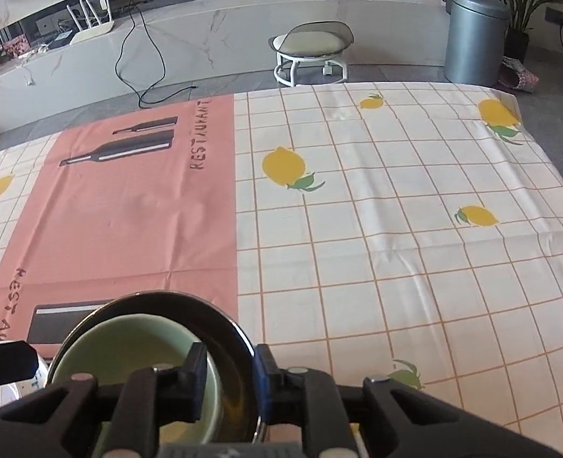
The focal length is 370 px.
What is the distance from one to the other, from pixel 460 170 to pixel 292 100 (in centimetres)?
24.4

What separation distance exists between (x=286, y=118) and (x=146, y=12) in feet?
4.211

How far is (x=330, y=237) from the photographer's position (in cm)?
33.6

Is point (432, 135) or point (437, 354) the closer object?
point (437, 354)

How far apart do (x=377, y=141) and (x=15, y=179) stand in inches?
19.98

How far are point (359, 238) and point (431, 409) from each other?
0.267 m

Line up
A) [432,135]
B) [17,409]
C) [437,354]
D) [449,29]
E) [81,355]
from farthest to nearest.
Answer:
[449,29] > [432,135] > [437,354] > [81,355] > [17,409]

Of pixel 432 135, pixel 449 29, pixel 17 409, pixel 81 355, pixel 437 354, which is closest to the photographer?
pixel 17 409

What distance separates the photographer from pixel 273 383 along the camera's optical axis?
0.092 metres

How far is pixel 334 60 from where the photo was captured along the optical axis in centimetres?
118.7

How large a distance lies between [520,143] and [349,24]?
109.5 cm

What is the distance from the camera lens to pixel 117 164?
432mm

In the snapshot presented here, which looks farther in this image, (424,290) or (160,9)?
(160,9)

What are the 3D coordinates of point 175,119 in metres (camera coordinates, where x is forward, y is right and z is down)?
(0.487, -0.143, -0.154)

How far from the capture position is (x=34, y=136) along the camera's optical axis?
51.73 inches

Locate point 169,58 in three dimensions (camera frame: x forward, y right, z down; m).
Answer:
(1.322, -0.422, -0.692)

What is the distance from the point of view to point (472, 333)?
265 mm

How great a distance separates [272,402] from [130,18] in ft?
5.340

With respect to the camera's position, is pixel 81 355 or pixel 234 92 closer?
pixel 81 355

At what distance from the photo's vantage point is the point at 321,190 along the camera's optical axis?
37.7 centimetres

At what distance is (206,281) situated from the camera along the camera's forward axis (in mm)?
312

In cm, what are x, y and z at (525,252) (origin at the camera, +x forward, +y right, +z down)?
(31.1, 24.6, 1.7)

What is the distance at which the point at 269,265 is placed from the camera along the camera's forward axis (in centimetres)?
32.0
